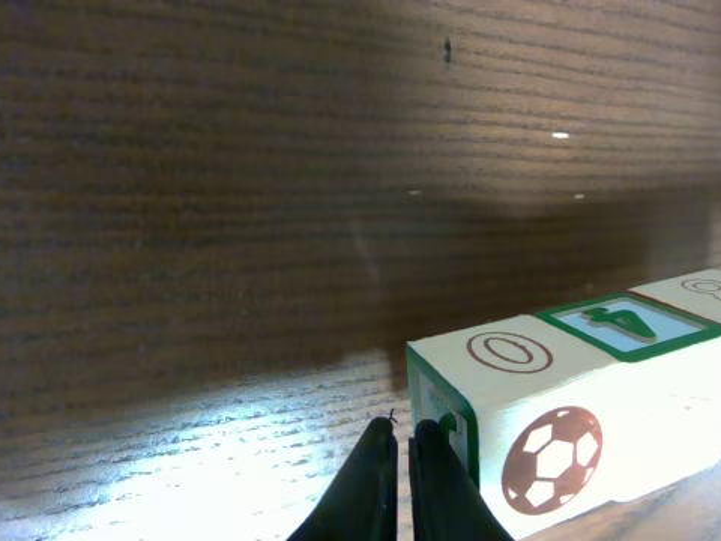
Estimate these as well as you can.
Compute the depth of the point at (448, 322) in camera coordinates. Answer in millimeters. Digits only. 122
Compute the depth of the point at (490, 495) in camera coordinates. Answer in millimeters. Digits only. 80
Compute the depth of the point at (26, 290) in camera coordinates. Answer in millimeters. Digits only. 88
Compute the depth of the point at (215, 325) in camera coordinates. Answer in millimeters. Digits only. 101
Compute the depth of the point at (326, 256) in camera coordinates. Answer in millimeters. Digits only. 106
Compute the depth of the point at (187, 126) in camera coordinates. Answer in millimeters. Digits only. 92
